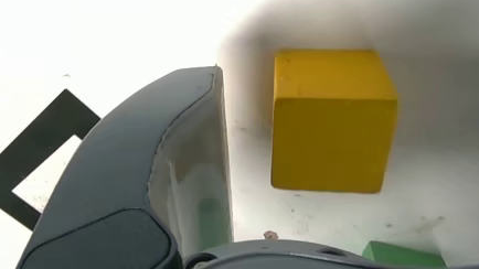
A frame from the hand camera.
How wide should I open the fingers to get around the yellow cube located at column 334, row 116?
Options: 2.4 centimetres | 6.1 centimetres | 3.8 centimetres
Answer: 3.8 centimetres
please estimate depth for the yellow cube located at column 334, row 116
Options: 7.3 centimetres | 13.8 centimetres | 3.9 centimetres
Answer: 13.8 centimetres
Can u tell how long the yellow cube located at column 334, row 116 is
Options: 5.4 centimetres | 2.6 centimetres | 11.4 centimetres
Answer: 5.4 centimetres
